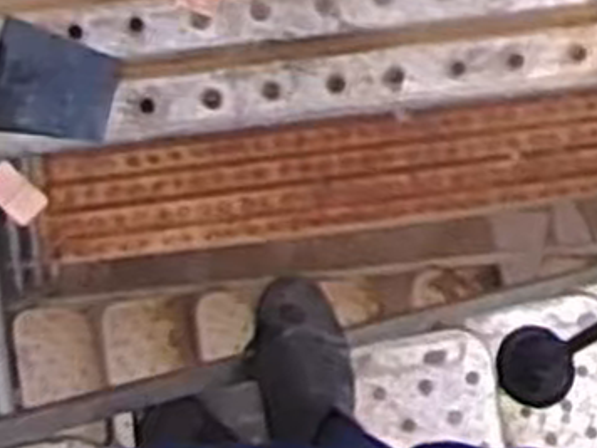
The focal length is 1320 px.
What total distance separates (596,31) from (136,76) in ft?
1.237

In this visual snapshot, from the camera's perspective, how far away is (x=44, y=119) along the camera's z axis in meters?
1.054

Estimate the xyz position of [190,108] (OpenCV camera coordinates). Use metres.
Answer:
(-0.087, -0.093, 1.065)

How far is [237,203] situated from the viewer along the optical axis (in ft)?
9.789

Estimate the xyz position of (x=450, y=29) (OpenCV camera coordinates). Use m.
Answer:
(0.125, -0.160, 1.080)

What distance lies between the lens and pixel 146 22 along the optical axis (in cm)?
105.6

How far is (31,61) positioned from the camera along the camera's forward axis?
1.052 metres

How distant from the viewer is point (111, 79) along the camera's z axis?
106.0 centimetres

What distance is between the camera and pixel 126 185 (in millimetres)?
2954

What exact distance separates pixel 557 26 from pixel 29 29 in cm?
42.7

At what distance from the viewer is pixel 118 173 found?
116.30 inches

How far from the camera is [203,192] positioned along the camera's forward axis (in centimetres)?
297.6

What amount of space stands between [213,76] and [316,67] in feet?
0.273

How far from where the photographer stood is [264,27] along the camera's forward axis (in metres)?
1.066

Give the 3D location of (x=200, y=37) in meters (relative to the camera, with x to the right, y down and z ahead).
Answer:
(-0.079, -0.150, 1.063)
